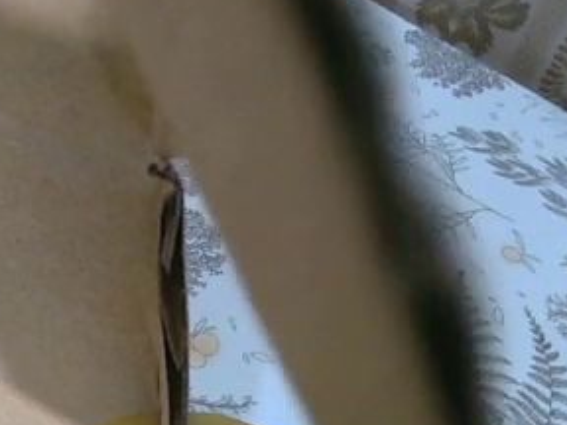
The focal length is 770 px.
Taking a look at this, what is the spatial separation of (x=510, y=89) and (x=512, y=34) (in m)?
0.03

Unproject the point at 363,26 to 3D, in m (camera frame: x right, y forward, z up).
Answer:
(0.043, 0.432, 0.104)

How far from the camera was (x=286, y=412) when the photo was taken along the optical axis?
0.29 meters

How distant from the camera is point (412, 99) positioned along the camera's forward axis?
40.1 cm

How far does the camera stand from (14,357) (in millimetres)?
110

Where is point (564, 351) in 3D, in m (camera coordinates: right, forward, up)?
(0.108, 0.323, -0.053)

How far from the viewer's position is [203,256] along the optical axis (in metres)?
0.32

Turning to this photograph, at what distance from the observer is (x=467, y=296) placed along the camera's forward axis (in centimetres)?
33.1

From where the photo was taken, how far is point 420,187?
0.36 m

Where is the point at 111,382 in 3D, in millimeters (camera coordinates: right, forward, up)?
(-23, 101, -23)

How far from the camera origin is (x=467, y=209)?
1.184ft

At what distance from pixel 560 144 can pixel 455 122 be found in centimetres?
5.0

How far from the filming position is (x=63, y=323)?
99 mm

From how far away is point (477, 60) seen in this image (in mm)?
449
